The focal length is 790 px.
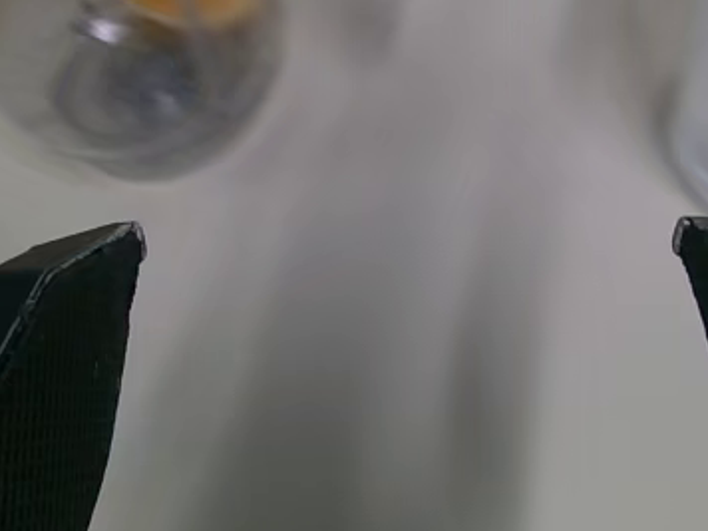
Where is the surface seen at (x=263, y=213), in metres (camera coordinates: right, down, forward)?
(-0.029, -0.017, 0.253)

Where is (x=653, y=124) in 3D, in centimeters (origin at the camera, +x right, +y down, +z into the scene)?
(9.6, -4.5, 25.0)

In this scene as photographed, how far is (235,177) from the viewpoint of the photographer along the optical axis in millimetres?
262

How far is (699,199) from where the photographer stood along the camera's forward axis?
23.4 centimetres

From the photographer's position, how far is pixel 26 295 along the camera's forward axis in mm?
73

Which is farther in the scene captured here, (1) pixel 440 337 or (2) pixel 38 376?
(1) pixel 440 337

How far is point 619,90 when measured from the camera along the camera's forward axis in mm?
258

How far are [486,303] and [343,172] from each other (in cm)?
6.6

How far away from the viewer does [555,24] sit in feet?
0.908

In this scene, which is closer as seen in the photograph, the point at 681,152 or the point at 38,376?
the point at 38,376

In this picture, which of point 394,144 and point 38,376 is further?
point 394,144

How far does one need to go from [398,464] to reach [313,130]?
0.117m

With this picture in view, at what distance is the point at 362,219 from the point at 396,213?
0.011 metres

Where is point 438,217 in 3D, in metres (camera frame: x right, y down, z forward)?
(0.026, -0.015, 0.242)

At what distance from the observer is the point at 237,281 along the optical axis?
0.789ft

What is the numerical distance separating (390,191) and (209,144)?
0.067 meters

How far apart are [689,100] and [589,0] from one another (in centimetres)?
5.6

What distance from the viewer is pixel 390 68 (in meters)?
0.277

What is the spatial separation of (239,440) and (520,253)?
9.5cm

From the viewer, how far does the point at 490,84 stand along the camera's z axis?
0.267 m

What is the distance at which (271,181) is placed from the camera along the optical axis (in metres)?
0.259
